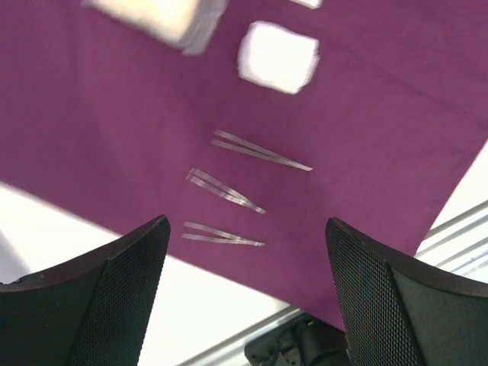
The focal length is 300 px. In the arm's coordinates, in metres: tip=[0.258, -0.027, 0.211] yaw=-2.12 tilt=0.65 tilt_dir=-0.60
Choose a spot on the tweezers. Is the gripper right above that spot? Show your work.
Tweezers: at (252, 149)
Going straight down, the gripper lands at: (242, 166)
Offset right in the image: about 0.011 m
Offset up in the image: about 0.020 m
Image right, in the arm's axes = (cos(yaw), sin(yaw)) = (cos(-2.12), sin(-2.12)) = (-0.522, -0.853)
Image up, in the arm's axes = (-sin(yaw), cos(yaw)) = (0.853, -0.522)
Move = offset right * image right + offset up * image up = 0.011 * (-0.522, -0.853) + 0.020 * (0.853, -0.522) = (0.011, -0.020) m
Goal = tip + move = (0.258, -0.027) + (0.011, -0.020) = (0.269, -0.047) m
Distance to move = sqrt(0.011^2 + (-0.020)^2) = 0.023 m
Lined up (within 0.02 m)? 0.023 >= 0.02, so no
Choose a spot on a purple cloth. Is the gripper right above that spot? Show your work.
Purple cloth: at (109, 114)
Going straight down, the gripper lands at: (242, 166)
Offset right in the image: about -0.145 m
Offset up in the image: about 0.058 m
Image right, in the arm's axes = (cos(yaw), sin(yaw)) = (cos(-2.12), sin(-2.12)) = (-0.522, -0.853)
Image up, in the arm's axes = (-sin(yaw), cos(yaw)) = (0.853, -0.522)
Move = offset right * image right + offset up * image up = -0.145 * (-0.522, -0.853) + 0.058 * (0.853, -0.522) = (0.125, 0.093) m
Goal = tip + move = (0.258, -0.027) + (0.125, 0.093) = (0.383, 0.066) m
Distance to move = sqrt(0.125^2 + 0.093^2) = 0.156 m
Lined up (within 0.02 m)? 0.156 >= 0.02, so no
